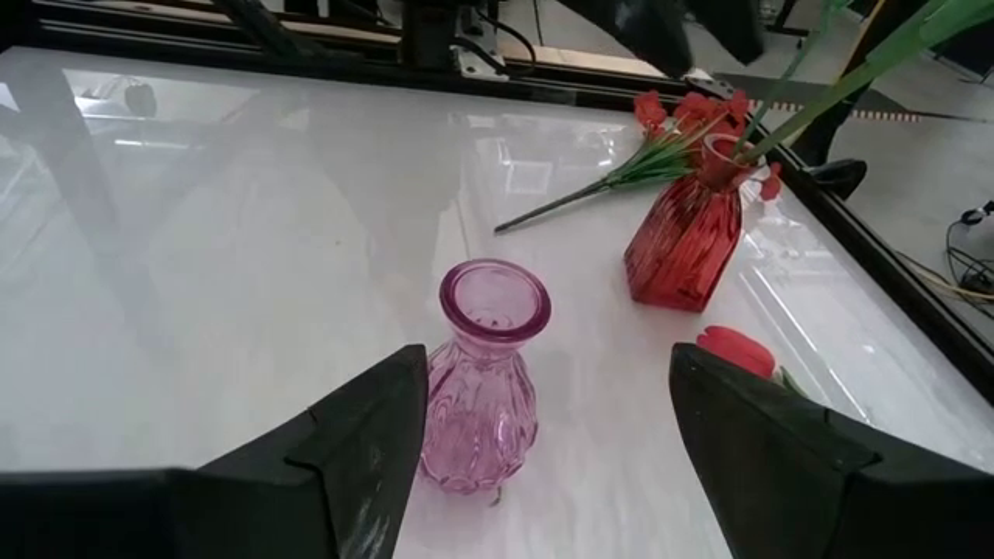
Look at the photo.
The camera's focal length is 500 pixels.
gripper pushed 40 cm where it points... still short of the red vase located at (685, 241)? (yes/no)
No.
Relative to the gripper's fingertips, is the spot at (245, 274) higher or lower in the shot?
Higher.
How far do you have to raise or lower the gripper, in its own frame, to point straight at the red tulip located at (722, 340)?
9.0 cm down.
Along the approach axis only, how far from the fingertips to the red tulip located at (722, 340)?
About 18.7 cm.
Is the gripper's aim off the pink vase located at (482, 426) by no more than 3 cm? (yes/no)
No.
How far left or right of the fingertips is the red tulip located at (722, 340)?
12.8 cm right.
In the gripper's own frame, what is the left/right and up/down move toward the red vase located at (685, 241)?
10.2 cm right; 3.0 cm down.
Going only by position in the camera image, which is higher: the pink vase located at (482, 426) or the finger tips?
The finger tips.
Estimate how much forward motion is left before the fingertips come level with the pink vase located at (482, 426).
About 6.3 cm.
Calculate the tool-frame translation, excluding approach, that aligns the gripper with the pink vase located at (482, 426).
1.9 cm left; 6.2 cm down.
